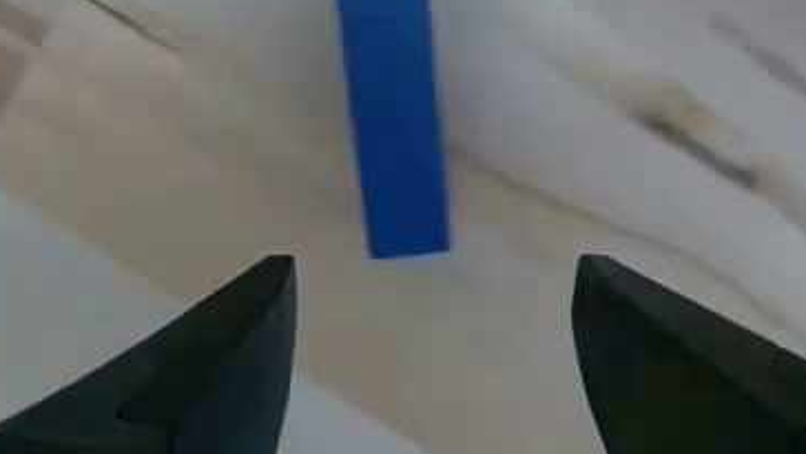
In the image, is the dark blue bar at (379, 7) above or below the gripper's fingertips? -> above
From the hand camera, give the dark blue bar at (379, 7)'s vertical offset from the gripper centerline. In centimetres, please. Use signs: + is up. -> +4.0
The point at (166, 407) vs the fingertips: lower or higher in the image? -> lower
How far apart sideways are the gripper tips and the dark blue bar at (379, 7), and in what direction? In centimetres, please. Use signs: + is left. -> +0.9
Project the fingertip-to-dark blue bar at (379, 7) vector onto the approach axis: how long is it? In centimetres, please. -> 1.3
